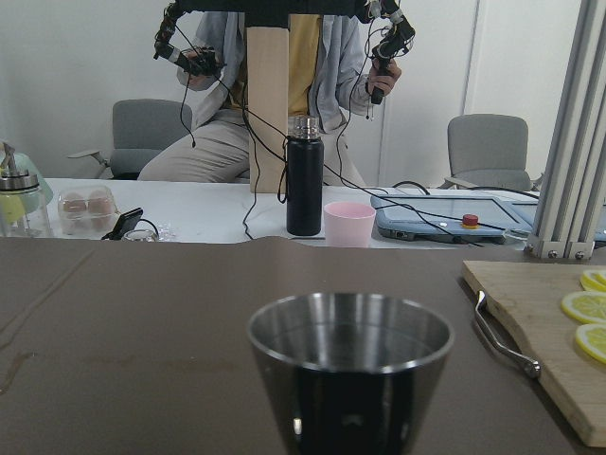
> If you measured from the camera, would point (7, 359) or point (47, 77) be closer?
Point (7, 359) is closer to the camera.
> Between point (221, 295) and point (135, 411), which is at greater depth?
Point (221, 295) is the more distant one.
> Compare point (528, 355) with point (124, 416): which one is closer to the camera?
Point (124, 416), I think.
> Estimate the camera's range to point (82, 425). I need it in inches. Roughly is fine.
Maybe 11 inches.
